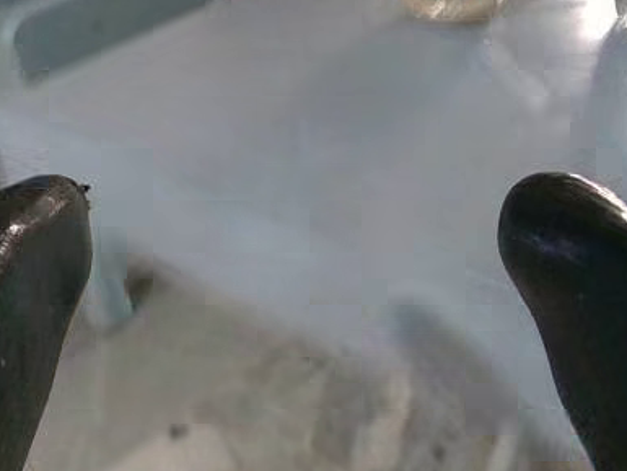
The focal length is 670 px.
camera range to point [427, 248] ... 21 cm
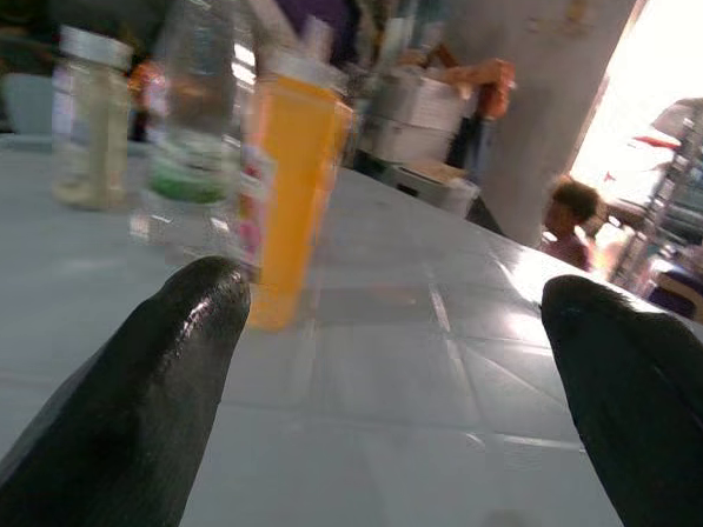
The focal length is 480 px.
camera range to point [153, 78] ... 32 cm
